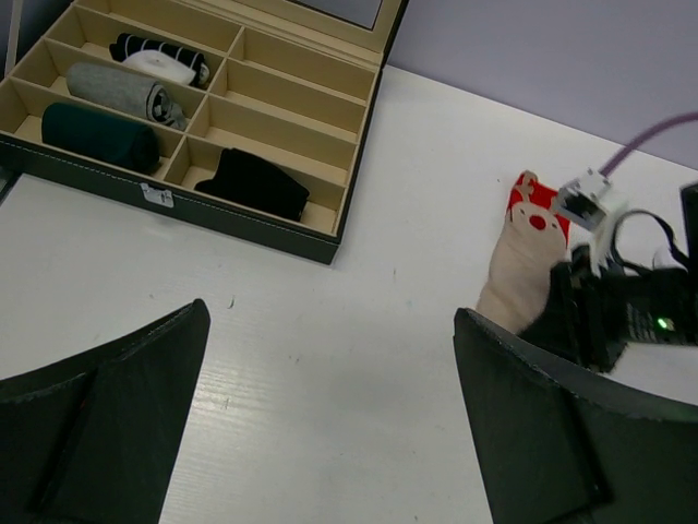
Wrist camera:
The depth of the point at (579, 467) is 7 cm.
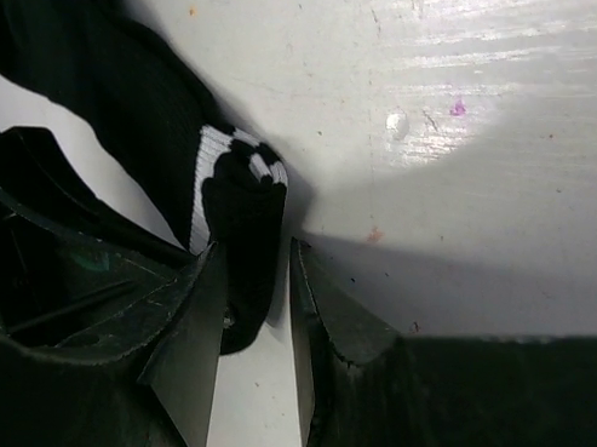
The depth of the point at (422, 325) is 12 cm.
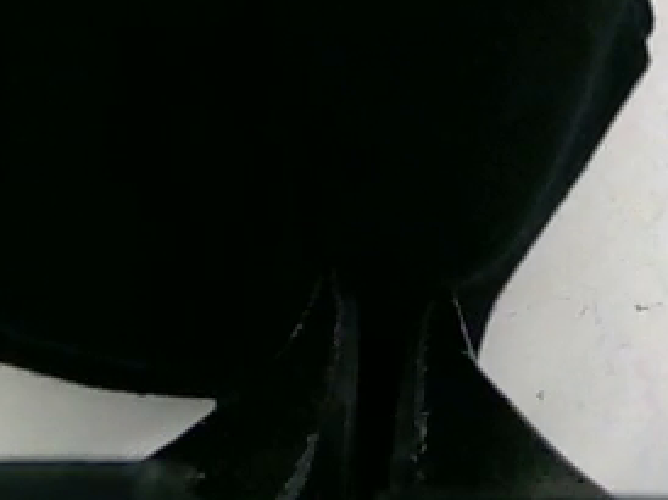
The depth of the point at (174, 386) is 16 cm.
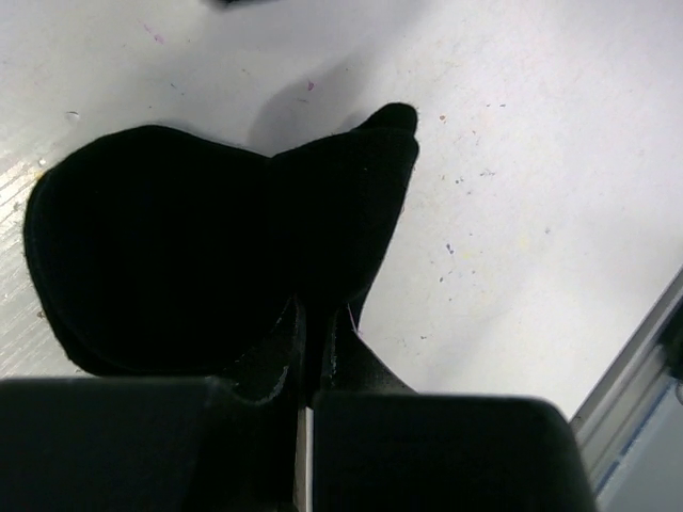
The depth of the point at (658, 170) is 29 cm.
